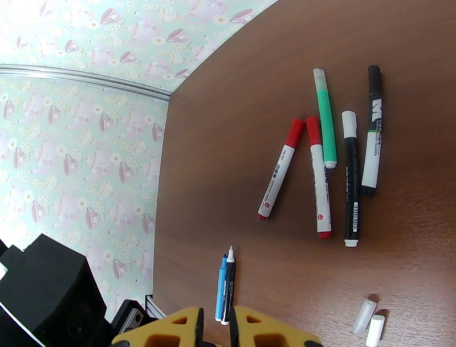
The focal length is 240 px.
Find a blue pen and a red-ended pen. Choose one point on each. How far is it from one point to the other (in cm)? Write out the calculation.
Blue pen: at (222, 273), depth ≈ 38.5 cm
Red-ended pen: at (292, 141), depth ≈ 29.4 cm
Offset in the image plane ≈ 21.6 cm
Depth offset = 38.5 − 29.4 = 9.1 cm
Distance = √(offset in the image plane² + depth offset²) = √(21.6² + 9.1²) = 23.4 cm
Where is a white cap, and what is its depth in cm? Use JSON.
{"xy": [349, 117], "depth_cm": 22.4}
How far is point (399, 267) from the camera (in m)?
0.170
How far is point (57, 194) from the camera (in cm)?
61.8
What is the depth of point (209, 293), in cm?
43.3
